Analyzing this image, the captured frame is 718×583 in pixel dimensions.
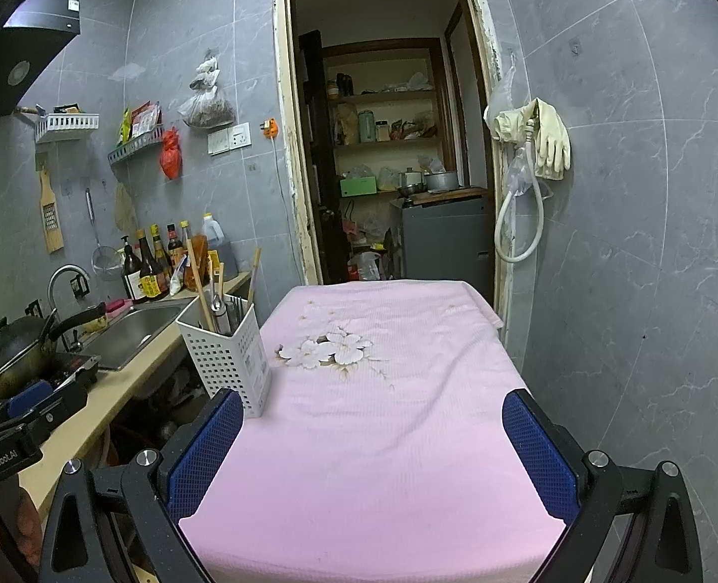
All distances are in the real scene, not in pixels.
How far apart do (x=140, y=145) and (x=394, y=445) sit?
1242 millimetres

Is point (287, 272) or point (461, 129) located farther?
point (461, 129)

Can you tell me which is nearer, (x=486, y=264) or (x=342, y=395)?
(x=342, y=395)

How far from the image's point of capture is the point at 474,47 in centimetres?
82.3

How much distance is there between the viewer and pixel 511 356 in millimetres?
1172

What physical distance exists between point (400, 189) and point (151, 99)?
1372mm

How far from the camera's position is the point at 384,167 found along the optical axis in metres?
2.205

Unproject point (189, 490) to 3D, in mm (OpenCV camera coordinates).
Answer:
(-49, 55, 64)

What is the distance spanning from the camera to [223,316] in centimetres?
44.3

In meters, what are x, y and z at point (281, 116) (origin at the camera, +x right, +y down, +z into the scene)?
(-0.269, -0.599, 0.907)

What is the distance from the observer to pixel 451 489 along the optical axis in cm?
26.5

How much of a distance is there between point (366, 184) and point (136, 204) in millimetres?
1498

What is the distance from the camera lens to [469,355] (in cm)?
48.3

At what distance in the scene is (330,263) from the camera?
1.900m

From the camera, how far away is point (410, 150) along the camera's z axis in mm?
2143

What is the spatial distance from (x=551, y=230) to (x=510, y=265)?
0.222 metres

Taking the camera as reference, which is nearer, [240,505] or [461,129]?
[240,505]

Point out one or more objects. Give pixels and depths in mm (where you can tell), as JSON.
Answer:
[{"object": "holder", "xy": [227, 357], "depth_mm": 365}, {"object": "open doorway", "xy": [388, 165], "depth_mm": 2201}, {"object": "black wok", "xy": [14, 357]}]
